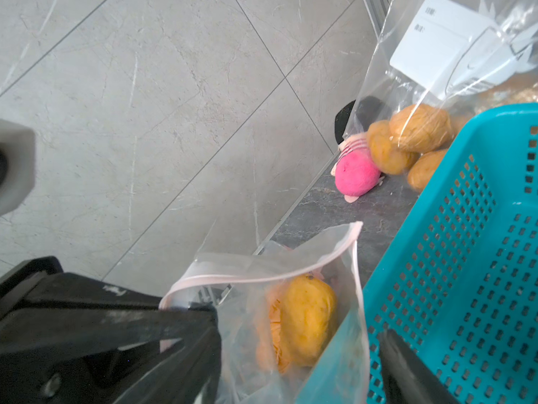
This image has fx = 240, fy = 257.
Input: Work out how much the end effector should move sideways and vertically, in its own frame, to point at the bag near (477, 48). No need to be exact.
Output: 16 centimetres to the right and 11 centimetres up
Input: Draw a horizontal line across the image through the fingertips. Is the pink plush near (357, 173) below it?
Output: No
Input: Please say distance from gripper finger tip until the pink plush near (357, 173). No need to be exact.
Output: 32 centimetres
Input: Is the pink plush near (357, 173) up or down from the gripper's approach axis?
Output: Down
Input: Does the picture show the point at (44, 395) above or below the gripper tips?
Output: Below
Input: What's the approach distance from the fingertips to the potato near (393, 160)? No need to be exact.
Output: 26 centimetres
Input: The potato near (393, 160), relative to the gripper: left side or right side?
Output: Right
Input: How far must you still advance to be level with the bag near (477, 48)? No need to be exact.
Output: 20 centimetres
